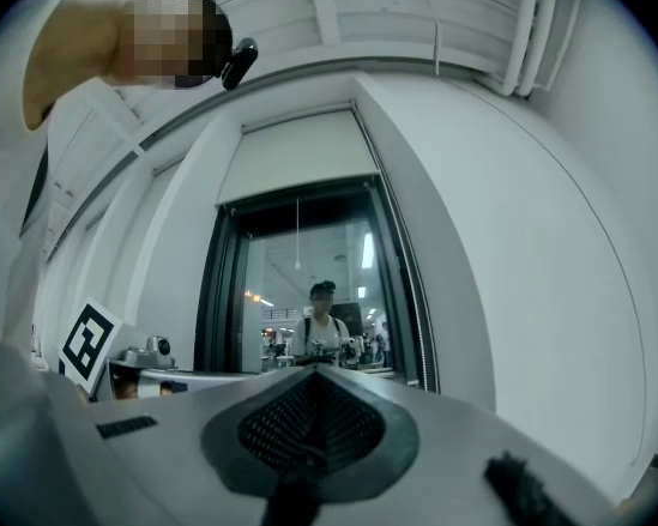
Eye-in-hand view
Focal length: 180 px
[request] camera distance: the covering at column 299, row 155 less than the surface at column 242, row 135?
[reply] yes
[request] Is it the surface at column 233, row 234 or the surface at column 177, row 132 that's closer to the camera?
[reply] surface at column 233, row 234
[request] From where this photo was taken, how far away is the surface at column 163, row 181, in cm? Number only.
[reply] 95.9
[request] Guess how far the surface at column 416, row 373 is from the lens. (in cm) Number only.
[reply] 43.4
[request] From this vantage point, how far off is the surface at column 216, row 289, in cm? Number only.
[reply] 62.6
